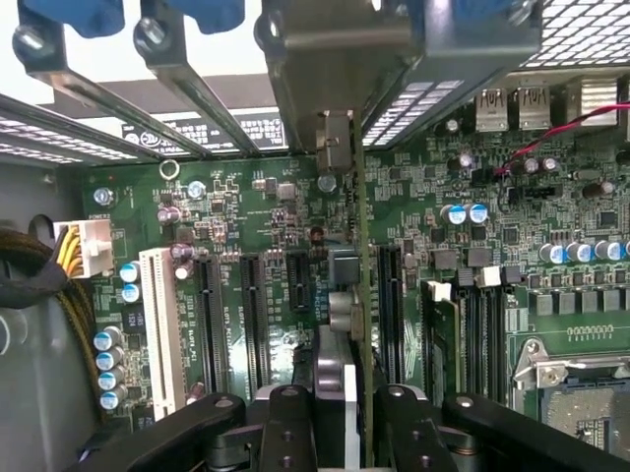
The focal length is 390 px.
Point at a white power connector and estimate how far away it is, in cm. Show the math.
Location: (94, 231)
Edge pixels: (81, 221), (86, 278)
Apparent size = √((86 - 81)² + (278 - 221)²) = 57 px
Actual size ≈ 2.3 cm
Depth = focal length · actual size / apparent size = 390 · 2.3 / 57 = 15.7 cm
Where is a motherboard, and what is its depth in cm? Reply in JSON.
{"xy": [499, 295], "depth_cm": 16.9}
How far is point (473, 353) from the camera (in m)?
0.18
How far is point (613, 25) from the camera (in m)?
0.11
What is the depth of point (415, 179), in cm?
17.5
